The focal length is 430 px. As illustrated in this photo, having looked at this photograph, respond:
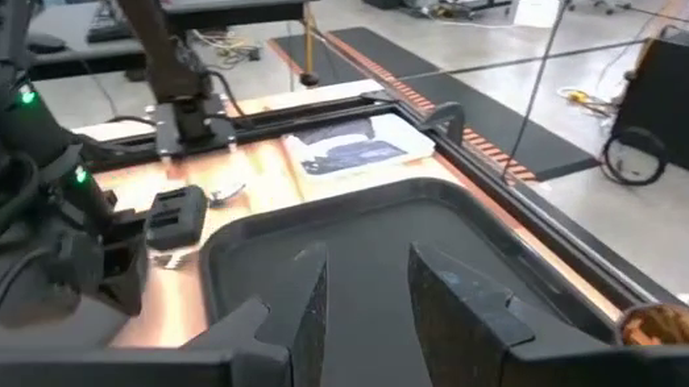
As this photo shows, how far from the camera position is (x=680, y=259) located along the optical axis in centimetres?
174.5

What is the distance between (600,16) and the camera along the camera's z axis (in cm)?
490.5

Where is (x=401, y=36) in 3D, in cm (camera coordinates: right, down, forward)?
(57.0, -159.0, 426.6)

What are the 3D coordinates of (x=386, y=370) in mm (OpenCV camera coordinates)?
(38, 163, 394)

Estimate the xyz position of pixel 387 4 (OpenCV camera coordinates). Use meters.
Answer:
(0.522, -2.281, 5.079)

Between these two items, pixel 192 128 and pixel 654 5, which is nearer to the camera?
pixel 192 128

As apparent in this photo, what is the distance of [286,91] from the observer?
3.243 metres

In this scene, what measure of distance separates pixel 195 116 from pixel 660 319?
0.640 metres

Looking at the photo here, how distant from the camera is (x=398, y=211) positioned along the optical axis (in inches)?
22.94

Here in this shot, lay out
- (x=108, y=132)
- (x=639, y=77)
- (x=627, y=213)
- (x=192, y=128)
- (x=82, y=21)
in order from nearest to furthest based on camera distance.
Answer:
1. (x=192, y=128)
2. (x=108, y=132)
3. (x=82, y=21)
4. (x=627, y=213)
5. (x=639, y=77)

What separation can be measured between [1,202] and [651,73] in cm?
270.6

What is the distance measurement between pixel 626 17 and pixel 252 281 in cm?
591.2

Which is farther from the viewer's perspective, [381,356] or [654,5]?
[654,5]

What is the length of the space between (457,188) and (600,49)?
4256mm

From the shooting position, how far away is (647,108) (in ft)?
7.395

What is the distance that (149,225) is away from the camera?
29.1 cm

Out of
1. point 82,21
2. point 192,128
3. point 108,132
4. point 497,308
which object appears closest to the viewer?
point 497,308

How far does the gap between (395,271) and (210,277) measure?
20.8 cm

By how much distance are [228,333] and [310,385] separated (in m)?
0.027

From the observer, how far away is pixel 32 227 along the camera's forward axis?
25.8 cm

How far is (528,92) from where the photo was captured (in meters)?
3.153

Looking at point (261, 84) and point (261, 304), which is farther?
point (261, 84)

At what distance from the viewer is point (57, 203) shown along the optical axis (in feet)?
0.870
